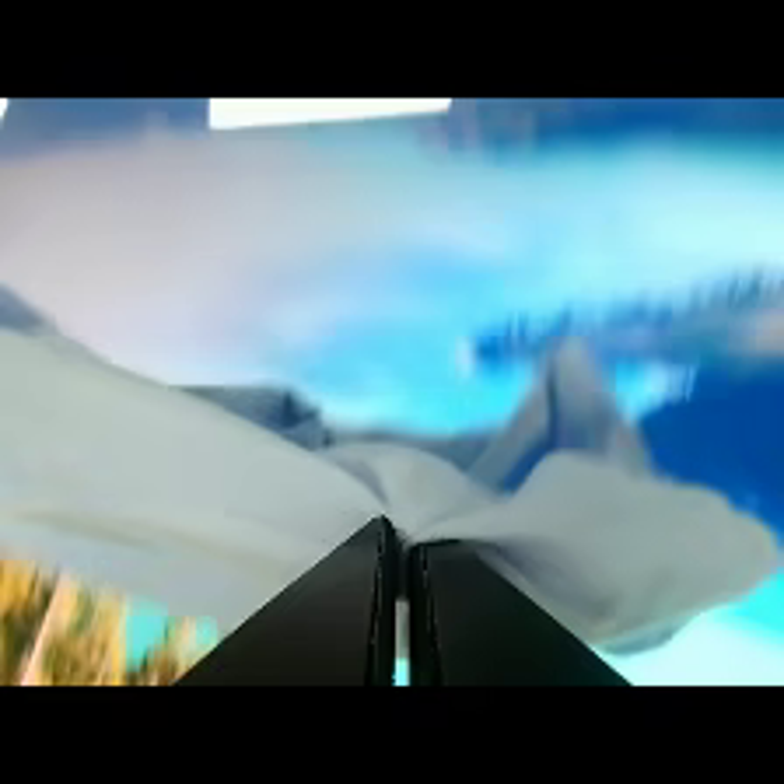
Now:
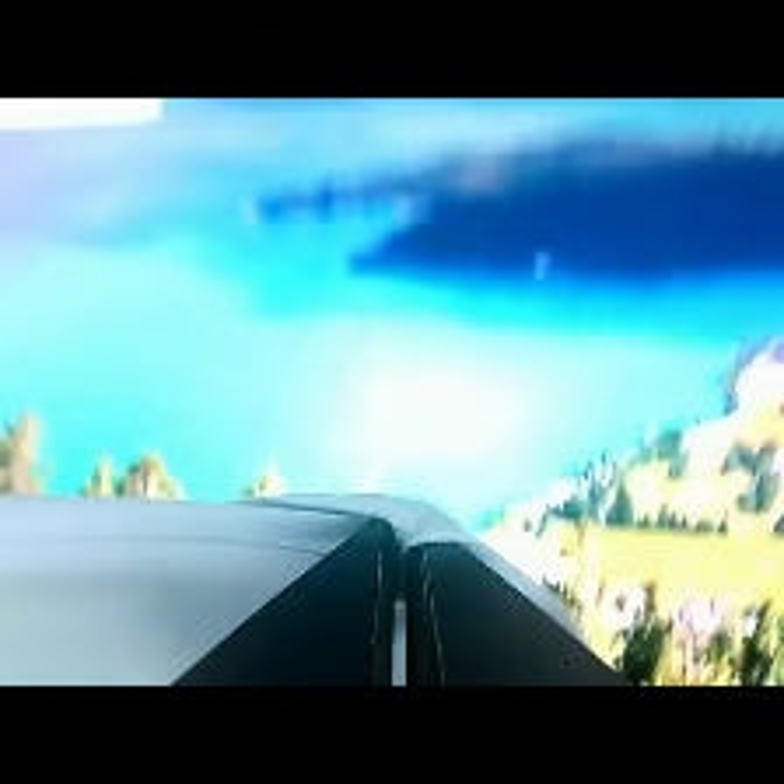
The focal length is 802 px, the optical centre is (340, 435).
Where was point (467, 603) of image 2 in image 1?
on the gripper
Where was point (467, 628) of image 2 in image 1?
on the gripper
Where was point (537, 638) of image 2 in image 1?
on the gripper
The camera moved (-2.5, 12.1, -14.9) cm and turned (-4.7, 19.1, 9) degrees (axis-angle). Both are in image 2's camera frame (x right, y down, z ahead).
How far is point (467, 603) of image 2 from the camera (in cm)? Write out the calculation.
In image 1: it moves with the camera, so can't triangulate
Depth ≈ 12.9 cm
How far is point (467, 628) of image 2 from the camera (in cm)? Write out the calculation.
In image 1: it moves with the camera, so can't triangulate
Depth ≈ 12.2 cm
